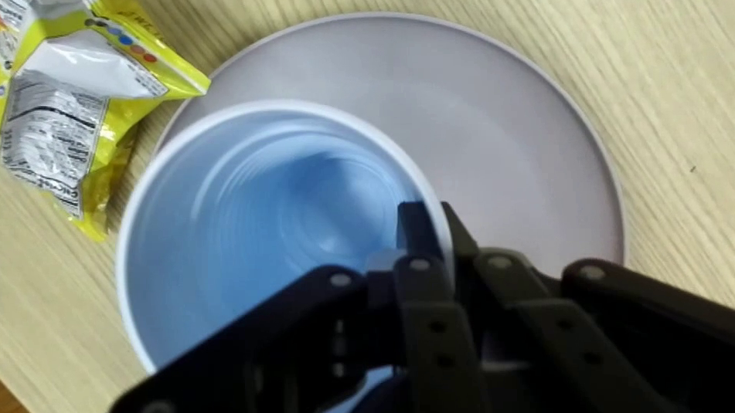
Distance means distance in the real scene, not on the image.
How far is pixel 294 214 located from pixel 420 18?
0.122 metres

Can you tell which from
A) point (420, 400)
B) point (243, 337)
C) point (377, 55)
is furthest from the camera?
point (377, 55)

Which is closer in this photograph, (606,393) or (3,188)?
(606,393)

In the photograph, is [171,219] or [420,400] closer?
[420,400]

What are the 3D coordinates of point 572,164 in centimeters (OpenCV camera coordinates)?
(10.7, -2.3, 30.7)

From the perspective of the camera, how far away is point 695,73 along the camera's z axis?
0.983ft

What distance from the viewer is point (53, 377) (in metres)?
0.354

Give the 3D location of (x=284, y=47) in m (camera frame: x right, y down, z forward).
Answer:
(-0.044, -0.084, 0.292)

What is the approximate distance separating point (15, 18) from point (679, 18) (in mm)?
314

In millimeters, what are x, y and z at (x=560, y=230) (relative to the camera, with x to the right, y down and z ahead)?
(104, 13, 318)

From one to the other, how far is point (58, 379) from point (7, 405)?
1.144m

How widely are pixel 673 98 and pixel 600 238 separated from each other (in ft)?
0.266

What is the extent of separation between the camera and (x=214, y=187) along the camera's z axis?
197 millimetres

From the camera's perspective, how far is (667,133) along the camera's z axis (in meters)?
0.308

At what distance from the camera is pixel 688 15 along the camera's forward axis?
29.2 centimetres

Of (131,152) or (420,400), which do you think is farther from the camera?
(131,152)

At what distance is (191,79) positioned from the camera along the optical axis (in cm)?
23.7

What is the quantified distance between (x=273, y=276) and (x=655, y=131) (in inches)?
8.40

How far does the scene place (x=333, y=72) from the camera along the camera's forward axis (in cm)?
29.5

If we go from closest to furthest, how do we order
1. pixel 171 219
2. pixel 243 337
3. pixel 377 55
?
pixel 243 337 < pixel 171 219 < pixel 377 55

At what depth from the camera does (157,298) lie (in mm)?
175

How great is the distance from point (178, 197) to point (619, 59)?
234 mm

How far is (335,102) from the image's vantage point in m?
0.300
